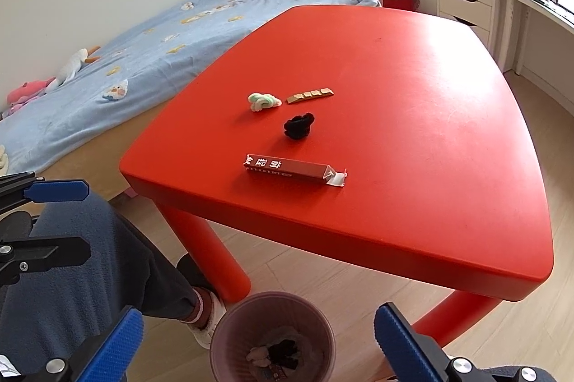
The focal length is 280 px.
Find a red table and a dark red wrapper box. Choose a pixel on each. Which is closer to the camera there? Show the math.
Red table: at (415, 190), depth ≈ 21.3 cm
Dark red wrapper box: at (293, 170), depth ≈ 23.6 cm
Compare the depths: 21.3 < 23.6
Closer: red table
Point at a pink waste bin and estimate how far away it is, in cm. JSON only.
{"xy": [273, 350], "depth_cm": 59.2}
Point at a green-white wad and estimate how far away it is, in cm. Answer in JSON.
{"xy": [263, 101], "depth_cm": 31.0}
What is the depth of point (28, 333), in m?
0.188
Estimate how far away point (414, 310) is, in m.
0.580
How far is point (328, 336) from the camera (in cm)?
41.4
